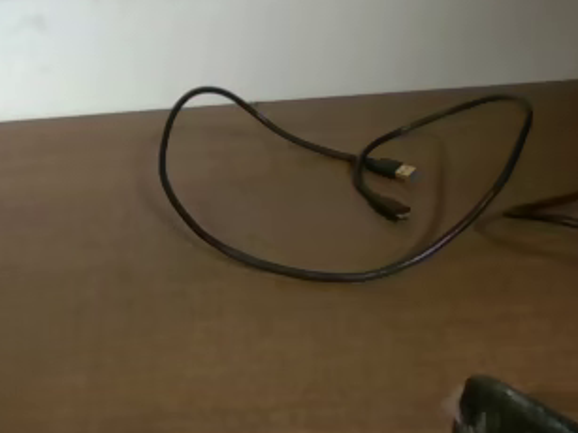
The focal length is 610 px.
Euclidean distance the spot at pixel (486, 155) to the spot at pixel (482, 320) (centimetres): 21.3
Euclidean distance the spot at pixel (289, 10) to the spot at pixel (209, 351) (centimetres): 37.0
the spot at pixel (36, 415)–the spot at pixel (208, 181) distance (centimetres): 24.6
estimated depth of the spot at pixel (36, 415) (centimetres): 29.2
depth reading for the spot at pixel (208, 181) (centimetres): 49.4
